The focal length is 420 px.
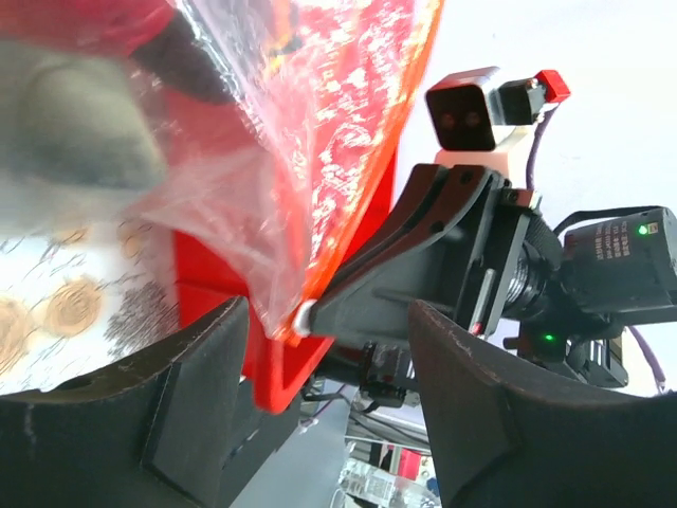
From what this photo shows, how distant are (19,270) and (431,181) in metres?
0.198

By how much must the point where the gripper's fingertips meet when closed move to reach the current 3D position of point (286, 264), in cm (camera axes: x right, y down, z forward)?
(-1.6, -1.6, 1.2)

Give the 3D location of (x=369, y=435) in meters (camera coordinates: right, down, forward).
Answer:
(0.086, 0.388, 0.903)

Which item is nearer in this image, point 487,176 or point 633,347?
point 487,176

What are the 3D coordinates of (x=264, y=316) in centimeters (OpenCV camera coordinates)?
(-2.7, 2.4, 17.0)

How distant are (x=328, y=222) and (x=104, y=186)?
0.081 meters

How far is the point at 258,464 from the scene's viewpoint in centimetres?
43.0

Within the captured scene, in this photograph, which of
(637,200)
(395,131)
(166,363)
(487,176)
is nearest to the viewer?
(166,363)

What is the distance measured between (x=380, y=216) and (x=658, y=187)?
0.503m

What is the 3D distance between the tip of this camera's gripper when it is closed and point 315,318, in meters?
0.034

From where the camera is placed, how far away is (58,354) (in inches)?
7.38

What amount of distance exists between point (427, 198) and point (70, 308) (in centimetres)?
18.6

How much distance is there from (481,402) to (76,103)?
0.135 m

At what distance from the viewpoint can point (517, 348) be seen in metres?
0.312

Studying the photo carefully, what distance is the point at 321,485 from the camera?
712 mm

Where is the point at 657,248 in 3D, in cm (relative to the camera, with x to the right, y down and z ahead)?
(17.2, -0.5, 21.6)

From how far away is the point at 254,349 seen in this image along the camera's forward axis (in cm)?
22.5

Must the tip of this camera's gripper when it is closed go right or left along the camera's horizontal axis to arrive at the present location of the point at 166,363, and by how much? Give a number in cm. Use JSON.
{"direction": "left", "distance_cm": 3.2}

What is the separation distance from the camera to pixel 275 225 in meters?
0.153

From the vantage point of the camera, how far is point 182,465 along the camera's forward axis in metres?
0.086

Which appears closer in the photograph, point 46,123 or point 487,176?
point 46,123

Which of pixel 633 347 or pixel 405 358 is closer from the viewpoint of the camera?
pixel 633 347

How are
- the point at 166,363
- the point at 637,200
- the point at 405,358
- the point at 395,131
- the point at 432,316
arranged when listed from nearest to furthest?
1. the point at 166,363
2. the point at 432,316
3. the point at 395,131
4. the point at 405,358
5. the point at 637,200

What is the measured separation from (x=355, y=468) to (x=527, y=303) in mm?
756

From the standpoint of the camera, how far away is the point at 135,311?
0.754 ft

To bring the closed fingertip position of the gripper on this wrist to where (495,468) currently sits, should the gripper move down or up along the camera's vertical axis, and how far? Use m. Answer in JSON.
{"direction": "down", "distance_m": 0.018}

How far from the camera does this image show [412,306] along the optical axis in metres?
0.139
